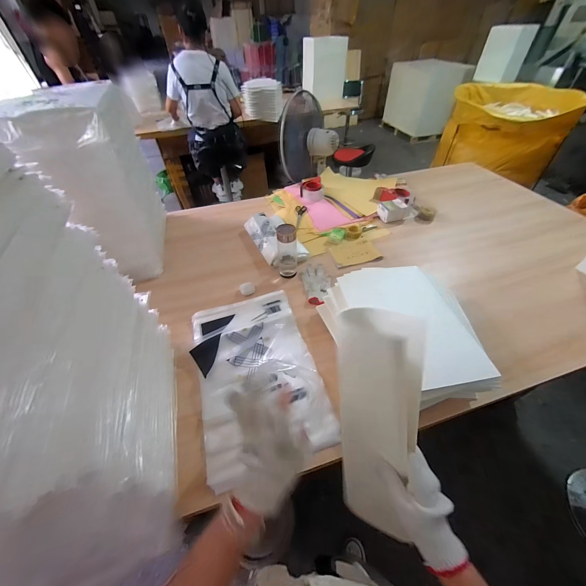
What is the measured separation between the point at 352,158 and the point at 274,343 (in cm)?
205.9

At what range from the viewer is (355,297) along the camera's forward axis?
0.719 meters

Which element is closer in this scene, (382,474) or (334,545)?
(382,474)

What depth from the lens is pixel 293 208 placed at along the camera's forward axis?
1188 mm

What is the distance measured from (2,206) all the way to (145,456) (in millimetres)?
402

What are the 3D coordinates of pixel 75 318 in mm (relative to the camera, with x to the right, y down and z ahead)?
(-296, 35, 348)

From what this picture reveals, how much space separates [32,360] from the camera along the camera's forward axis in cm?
26.5

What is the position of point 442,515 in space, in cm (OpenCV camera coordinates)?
(20.2, 30.0, 34.5)

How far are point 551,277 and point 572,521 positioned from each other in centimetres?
105.5

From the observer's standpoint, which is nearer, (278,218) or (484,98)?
(278,218)

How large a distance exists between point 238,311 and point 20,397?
581 mm

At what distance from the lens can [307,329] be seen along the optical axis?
0.768 meters

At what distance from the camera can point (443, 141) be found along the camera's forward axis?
2.042 metres

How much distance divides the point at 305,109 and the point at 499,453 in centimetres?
189.1

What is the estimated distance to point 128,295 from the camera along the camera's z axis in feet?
1.721

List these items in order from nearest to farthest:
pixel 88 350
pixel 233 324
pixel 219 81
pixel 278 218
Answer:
1. pixel 88 350
2. pixel 233 324
3. pixel 278 218
4. pixel 219 81

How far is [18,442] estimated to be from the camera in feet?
0.753

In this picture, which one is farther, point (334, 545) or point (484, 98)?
point (484, 98)

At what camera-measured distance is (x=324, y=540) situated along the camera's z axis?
97.0 cm

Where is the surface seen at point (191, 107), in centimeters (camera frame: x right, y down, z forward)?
(-68.8, -125.0, 172.8)

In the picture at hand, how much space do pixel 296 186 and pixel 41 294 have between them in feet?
3.867

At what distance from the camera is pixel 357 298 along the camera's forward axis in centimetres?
71.5

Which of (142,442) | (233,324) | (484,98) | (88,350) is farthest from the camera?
(484,98)
